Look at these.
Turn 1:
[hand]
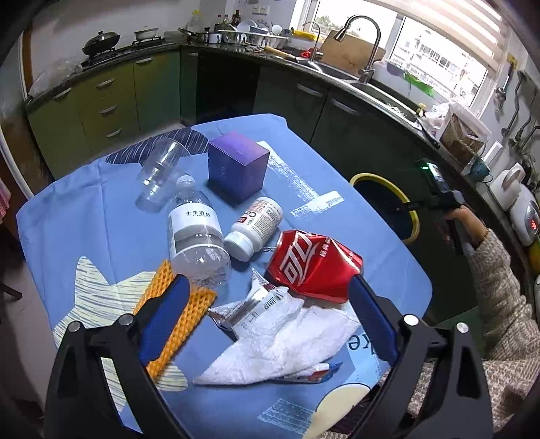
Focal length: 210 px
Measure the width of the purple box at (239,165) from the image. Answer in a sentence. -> Measured across, the purple box at (239,165) comes to 0.094 m.
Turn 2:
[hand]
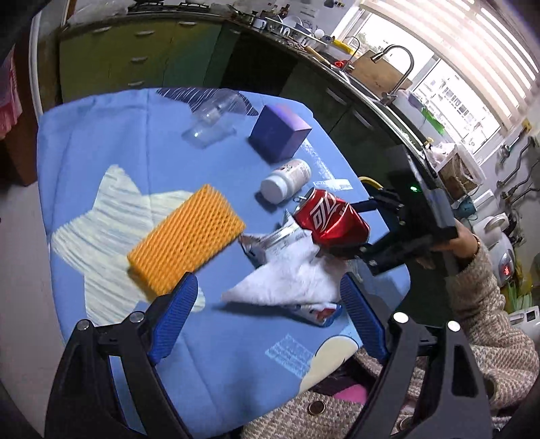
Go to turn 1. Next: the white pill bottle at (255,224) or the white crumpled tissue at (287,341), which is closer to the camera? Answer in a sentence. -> Comparing the white pill bottle at (255,224) with the white crumpled tissue at (287,341), the nearer to the camera is the white crumpled tissue.
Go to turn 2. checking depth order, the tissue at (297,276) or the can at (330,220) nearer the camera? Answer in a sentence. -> In the comparison between the tissue at (297,276) and the can at (330,220), the closer to the camera is the tissue.
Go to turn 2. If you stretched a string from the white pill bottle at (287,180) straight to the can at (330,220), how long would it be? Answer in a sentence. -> Between the white pill bottle at (287,180) and the can at (330,220), the distance is 0.084 m.
